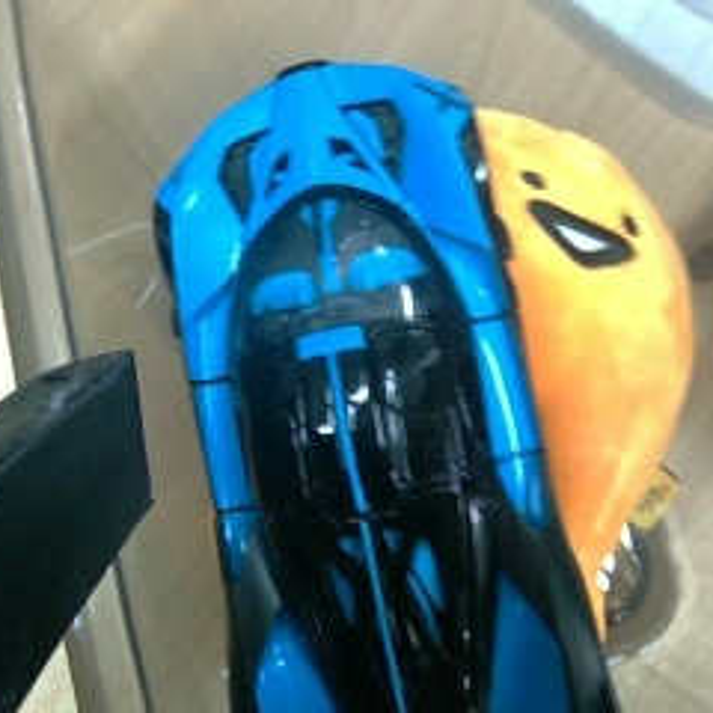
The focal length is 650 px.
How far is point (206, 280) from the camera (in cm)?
12.4
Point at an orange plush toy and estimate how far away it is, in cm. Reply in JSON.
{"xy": [598, 274], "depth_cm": 14.2}
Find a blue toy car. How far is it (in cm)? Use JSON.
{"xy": [402, 574], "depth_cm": 10.8}
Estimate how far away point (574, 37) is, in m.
0.264
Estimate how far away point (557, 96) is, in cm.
25.8
